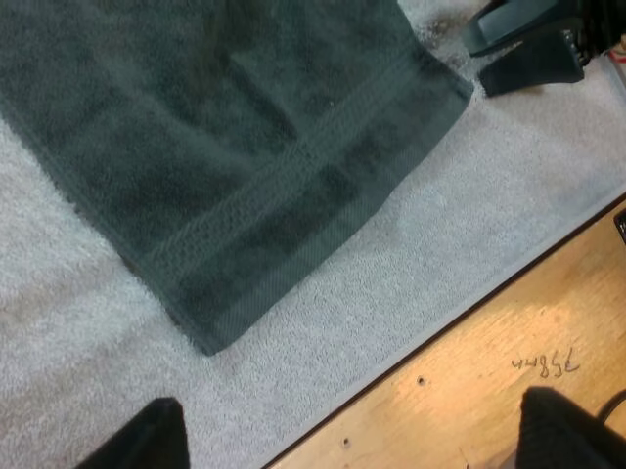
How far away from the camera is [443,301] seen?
1.385 feet

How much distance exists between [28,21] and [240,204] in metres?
0.152

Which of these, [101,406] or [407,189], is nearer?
[101,406]

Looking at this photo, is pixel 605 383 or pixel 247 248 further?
pixel 605 383

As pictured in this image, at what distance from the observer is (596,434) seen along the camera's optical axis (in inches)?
3.00

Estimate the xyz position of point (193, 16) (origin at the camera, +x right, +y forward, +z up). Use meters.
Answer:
(-0.081, 0.370, 0.141)

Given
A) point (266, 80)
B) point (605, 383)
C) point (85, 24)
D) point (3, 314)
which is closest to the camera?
point (3, 314)

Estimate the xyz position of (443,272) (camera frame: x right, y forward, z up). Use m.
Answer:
(0.085, 0.426, -0.019)

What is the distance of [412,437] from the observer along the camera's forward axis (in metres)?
0.394

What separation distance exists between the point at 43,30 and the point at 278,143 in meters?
0.145

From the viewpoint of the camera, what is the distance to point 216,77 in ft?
1.214

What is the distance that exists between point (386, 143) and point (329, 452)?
21.0 centimetres

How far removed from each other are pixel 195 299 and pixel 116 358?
0.052m

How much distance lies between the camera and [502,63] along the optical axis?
0.451 m

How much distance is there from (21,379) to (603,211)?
17.56 inches

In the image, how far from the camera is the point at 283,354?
14.33 inches

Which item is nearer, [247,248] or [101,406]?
[101,406]

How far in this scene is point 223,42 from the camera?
1.232ft

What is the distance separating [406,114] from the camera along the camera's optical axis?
0.430 meters

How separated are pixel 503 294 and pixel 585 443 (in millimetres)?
383

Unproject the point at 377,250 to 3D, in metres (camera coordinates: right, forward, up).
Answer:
(0.035, 0.404, -0.004)

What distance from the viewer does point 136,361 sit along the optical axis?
0.326 meters

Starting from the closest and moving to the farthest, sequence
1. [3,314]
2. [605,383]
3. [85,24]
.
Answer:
1. [3,314]
2. [85,24]
3. [605,383]
